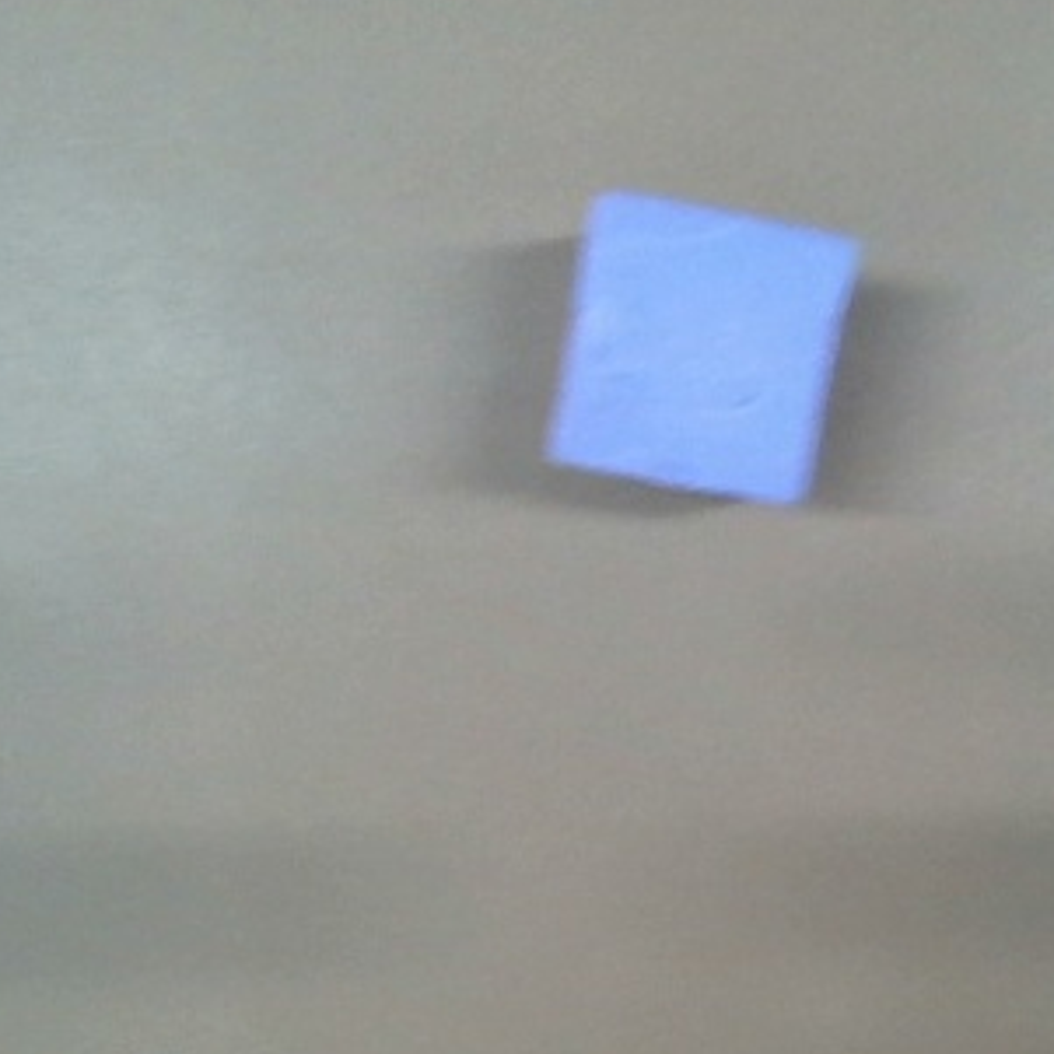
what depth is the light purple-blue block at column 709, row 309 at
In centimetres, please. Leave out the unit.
30.1
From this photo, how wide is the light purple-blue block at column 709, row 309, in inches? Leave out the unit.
2.3
